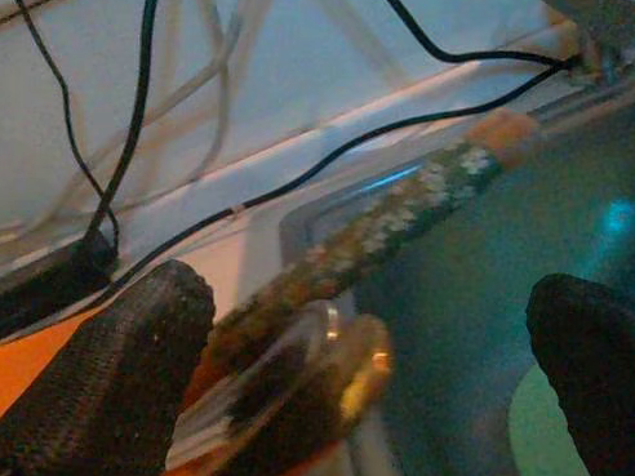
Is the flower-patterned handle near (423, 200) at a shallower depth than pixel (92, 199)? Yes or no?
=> Yes
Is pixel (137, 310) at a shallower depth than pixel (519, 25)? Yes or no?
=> Yes
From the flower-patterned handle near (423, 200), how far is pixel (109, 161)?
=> About 36.0cm
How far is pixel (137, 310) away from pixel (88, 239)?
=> About 34.3cm
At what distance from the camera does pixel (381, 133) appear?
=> About 43.1cm
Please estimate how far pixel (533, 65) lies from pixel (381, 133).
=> About 13.0cm
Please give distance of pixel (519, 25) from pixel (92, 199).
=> About 36.5cm
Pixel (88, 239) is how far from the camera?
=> About 39.1cm
